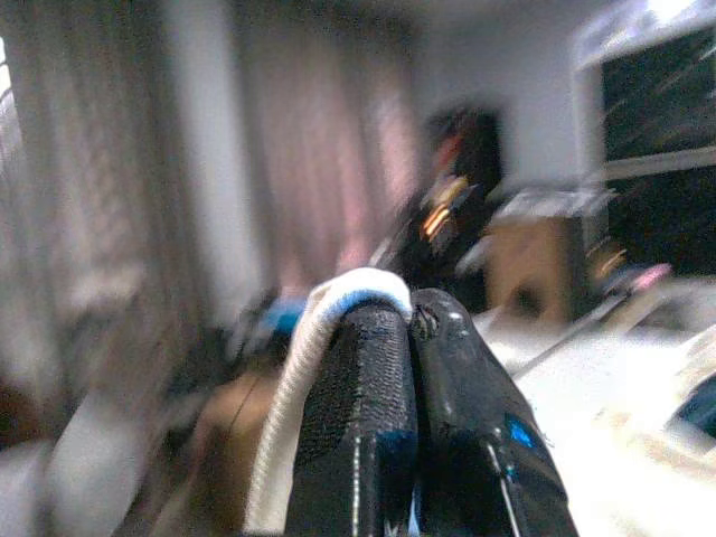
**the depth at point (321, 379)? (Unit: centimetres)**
6.8 cm.

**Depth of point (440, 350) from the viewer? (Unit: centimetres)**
7.2 cm.

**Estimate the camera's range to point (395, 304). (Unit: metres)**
0.083 m.

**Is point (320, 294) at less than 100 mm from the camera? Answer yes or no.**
Yes.

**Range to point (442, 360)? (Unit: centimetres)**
6.9 cm.

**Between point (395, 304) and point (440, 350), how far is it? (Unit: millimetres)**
14 mm.

